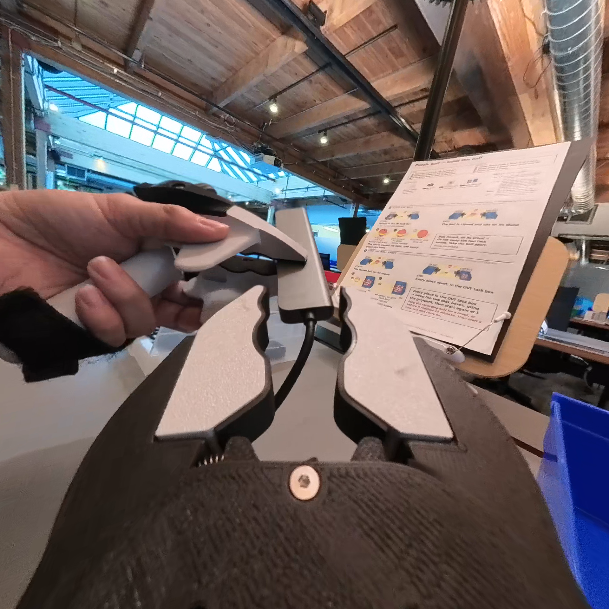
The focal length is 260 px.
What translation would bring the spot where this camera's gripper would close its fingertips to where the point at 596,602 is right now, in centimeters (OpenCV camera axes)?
(20.1, 21.3, 3.1)

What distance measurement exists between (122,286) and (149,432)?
0.340ft

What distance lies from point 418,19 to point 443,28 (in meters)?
1.624

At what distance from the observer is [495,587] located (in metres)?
0.038

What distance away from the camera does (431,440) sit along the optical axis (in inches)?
2.42

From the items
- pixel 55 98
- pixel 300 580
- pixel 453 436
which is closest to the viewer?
pixel 300 580

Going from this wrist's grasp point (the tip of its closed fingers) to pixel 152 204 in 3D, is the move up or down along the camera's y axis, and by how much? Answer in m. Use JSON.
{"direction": "up", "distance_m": 0.048}

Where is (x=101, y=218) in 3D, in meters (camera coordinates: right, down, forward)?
(-0.111, -0.047, 0.140)

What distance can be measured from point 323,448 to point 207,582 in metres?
0.262

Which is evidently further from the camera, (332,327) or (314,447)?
(332,327)

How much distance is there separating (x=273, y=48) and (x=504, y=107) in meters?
2.811

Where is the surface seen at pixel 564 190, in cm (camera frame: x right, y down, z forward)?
(40.6, -17.8, 39.9)

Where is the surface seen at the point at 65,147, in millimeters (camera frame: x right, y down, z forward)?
(-4391, -2880, 4701)

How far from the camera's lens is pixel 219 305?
0.549ft

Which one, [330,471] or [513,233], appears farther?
[513,233]

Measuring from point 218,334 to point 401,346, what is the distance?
0.214ft

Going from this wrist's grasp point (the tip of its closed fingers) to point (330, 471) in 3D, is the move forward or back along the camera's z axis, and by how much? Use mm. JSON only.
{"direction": "back", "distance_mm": 93}

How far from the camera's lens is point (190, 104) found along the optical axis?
457.9 cm

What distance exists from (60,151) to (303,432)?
274.23 inches

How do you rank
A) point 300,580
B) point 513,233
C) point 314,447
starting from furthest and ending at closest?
point 513,233, point 314,447, point 300,580

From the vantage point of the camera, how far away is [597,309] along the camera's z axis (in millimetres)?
2822

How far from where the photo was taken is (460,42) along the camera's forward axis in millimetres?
1996

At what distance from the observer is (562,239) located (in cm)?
401.0

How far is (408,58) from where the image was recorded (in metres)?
3.134

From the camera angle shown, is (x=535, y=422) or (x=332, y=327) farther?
(x=332, y=327)

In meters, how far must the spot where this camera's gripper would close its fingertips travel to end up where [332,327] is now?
0.655

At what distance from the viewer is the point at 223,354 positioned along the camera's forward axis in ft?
0.277
